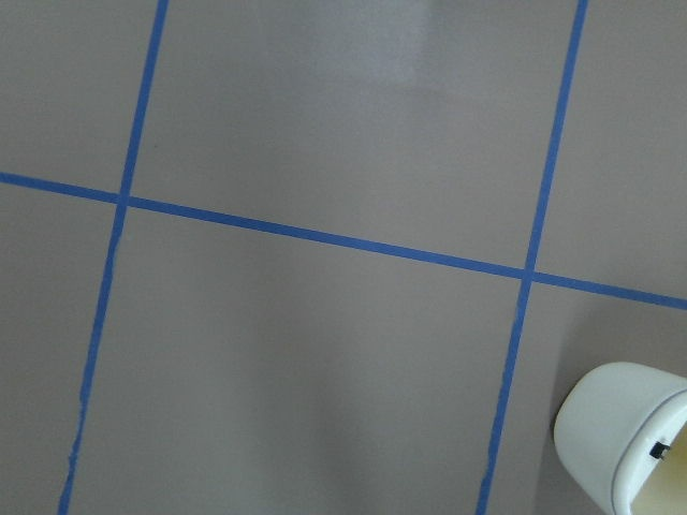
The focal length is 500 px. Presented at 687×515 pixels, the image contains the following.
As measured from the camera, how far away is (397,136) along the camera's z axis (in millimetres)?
483

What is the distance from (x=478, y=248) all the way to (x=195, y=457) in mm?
343

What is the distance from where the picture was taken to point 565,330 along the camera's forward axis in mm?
489

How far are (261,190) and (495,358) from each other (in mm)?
282

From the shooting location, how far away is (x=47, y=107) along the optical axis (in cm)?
47.7

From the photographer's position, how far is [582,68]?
48.5 centimetres

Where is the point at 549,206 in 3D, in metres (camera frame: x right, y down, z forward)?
(0.200, -0.048, 0.487)

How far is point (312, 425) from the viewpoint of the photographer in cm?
48.6

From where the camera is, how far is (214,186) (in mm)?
481

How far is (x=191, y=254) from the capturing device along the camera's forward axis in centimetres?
48.1

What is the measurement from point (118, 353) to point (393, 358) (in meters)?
0.267

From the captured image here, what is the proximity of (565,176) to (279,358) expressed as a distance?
332mm

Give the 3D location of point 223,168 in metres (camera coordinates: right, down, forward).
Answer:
(-0.117, -0.084, 0.481)

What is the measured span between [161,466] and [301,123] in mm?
360

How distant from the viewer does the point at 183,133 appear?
48.0 centimetres

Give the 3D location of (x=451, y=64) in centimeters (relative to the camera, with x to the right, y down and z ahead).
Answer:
(10.3, -18.6, 48.3)

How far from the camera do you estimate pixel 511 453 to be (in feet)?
1.607

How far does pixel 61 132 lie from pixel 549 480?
0.585 m
